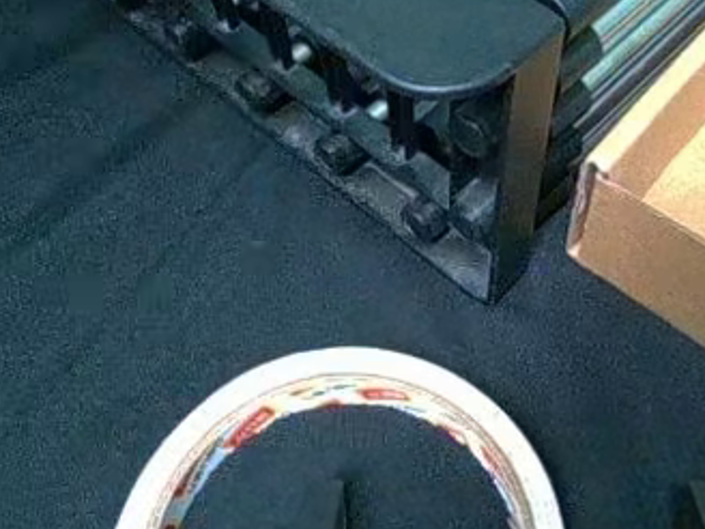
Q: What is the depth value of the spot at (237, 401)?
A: Roughly 19.2cm.
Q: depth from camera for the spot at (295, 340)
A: Roughly 21.0cm.
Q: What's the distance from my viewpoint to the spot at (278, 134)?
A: It's 24.2cm away.
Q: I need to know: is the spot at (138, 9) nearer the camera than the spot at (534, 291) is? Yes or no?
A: no
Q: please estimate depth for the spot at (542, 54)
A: It's about 13.8cm away.
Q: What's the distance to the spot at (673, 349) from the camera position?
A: 19.6cm or so.
